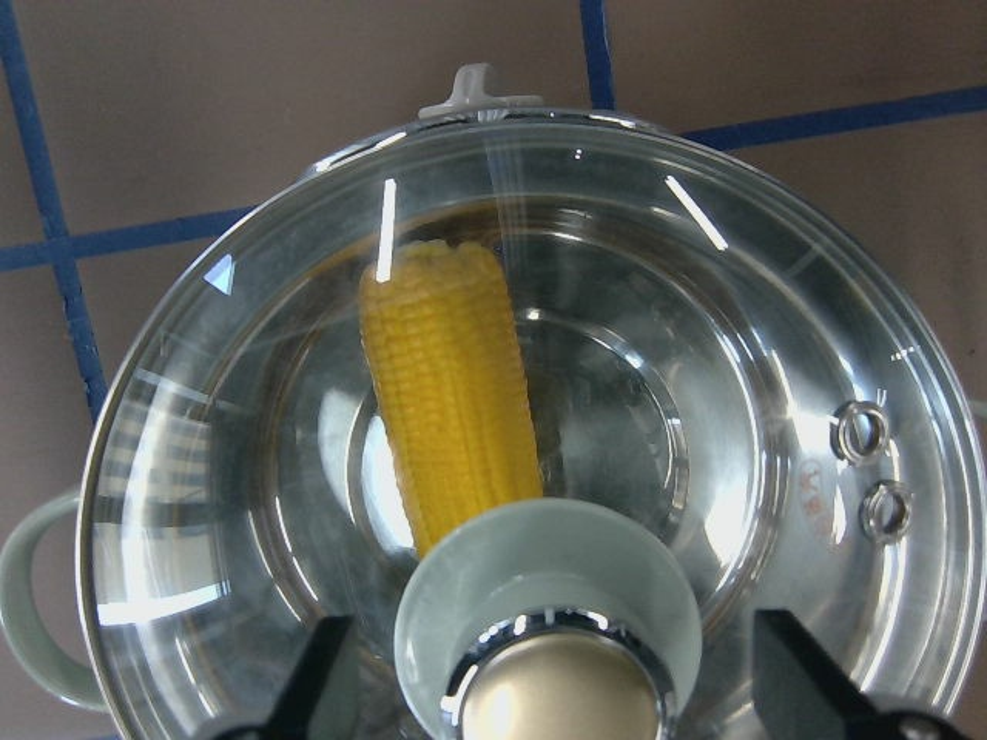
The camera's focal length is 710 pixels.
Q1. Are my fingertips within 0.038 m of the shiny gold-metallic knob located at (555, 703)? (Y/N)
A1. Y

